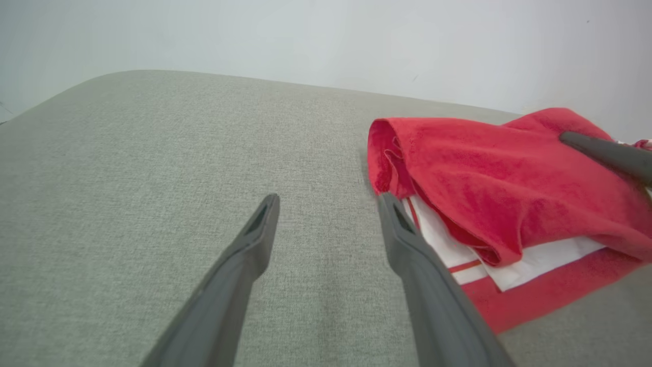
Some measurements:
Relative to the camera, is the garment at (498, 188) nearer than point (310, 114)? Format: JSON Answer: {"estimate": true}
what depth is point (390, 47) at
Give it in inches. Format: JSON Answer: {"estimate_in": 20.4}
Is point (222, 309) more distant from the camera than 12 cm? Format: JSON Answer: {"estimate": false}
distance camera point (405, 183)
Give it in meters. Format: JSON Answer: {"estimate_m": 0.203}
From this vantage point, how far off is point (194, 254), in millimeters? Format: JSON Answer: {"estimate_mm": 157}
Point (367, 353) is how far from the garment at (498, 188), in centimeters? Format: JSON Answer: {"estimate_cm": 14.2}
